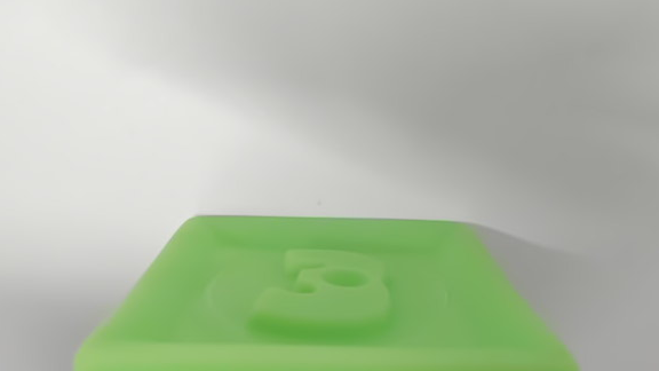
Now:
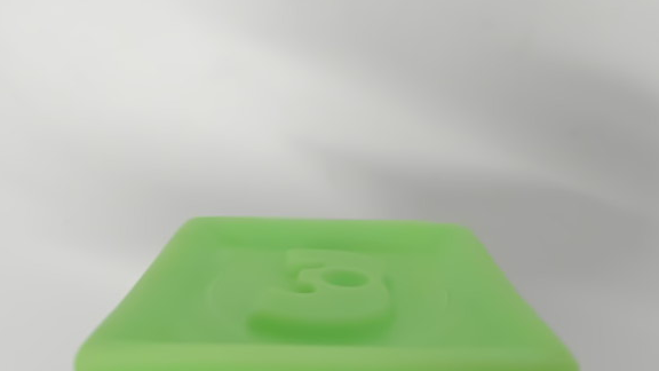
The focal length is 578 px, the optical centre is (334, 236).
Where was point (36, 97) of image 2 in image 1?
out of view
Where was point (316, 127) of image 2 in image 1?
[306, 162]
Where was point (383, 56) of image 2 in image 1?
[432, 31]
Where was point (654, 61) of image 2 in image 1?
out of view
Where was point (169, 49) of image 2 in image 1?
[30, 19]
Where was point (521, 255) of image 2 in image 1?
out of view
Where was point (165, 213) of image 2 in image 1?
[41, 311]
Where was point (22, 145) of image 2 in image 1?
out of view
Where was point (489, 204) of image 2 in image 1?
[615, 296]
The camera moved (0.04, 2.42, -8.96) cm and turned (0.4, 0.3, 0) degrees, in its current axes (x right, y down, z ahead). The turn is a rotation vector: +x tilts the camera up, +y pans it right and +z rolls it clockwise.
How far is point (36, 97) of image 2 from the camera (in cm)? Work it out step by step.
Same point in image 1: out of view, so can't triangulate
Estimated depth ~ 19.6 cm
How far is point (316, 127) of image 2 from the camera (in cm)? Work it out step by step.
Same point in image 1: (306, 162)
Lens distortion: small
Without the rotation = (306, 162) rotated by (-0.4, -0.3, 0) degrees = (303, 166)
Parallax in y = 166 - 127 = 39 px
Pixels from centre = 166 - 236 = -70 px
Depth = (focal length * move down - pixels from centre * move ahead) / parallax = (578 * 2.42 - (-70) * (-8.96)) / 39 = (1398.76 - 627.2) / 39 = 771.56 / 39 = 19.8 cm
